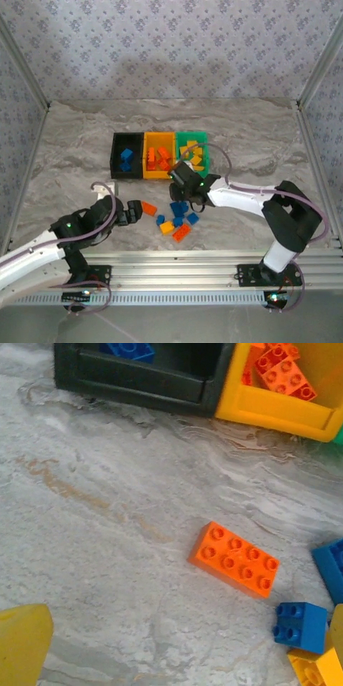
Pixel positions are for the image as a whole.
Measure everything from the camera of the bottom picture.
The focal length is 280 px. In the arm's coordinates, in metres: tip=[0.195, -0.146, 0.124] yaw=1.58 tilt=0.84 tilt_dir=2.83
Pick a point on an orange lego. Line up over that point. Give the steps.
Orange lego: pixel (235, 559)
Going straight down, the gripper lands at: (137, 617)
Error right in the picture ≈ 0.066 m
Error up in the picture ≈ 0.040 m
Picture right, in the arm's axes = (cos(yaw), sin(yaw)) = (cos(1.58), sin(1.58)) = (-0.009, 1.000)
Picture up, in the arm's axes = (-sin(yaw), cos(yaw)) = (-1.000, -0.009)
Move = error right × picture right + error up × picture up = 0.066 × (-0.009, 1.000) + 0.040 × (-1.000, -0.009) = (-0.041, 0.066) m
Goal = tip + move = (0.195, -0.146) + (-0.041, 0.066) = (0.154, -0.080) m
Length of the move = √((-0.041)² + 0.066²) = 0.078 m
Already lined up (within 0.02 m)? 0.078 ≥ 0.02, so no
